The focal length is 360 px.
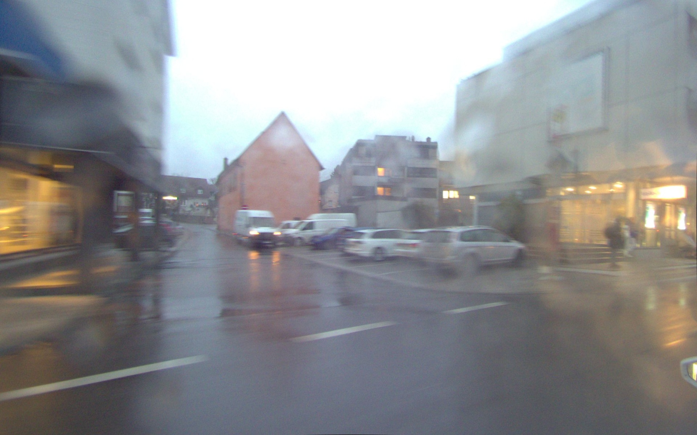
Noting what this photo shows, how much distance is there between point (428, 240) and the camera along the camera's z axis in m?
12.2

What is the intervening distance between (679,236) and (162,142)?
25366mm

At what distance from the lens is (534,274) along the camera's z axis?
10.3 metres

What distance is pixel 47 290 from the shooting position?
285 inches

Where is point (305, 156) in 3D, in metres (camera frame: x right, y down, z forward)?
(-4.89, -6.48, 37.85)

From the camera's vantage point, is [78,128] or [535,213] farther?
[535,213]

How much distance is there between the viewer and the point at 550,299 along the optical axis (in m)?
9.72

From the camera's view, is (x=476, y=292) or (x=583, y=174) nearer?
(x=476, y=292)

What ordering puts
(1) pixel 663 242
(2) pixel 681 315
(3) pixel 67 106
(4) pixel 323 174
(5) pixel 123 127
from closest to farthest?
(2) pixel 681 315 → (3) pixel 67 106 → (5) pixel 123 127 → (1) pixel 663 242 → (4) pixel 323 174

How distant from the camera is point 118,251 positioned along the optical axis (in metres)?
14.7

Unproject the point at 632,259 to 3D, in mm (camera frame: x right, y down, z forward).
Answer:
(12812, 1703, 16267)

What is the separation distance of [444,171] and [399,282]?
46.4 metres

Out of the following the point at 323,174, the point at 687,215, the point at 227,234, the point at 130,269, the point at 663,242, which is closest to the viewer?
the point at 130,269

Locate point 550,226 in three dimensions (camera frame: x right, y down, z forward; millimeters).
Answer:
(5420, 169, 9741)

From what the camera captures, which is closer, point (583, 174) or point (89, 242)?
point (89, 242)

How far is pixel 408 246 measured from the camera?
14359 millimetres

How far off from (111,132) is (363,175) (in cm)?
4386

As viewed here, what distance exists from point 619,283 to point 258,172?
102 ft

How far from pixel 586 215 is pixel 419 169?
35.8 m

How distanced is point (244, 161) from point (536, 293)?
31047 mm

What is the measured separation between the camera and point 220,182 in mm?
47125

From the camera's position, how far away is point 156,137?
632 inches

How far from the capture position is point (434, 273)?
11769 mm
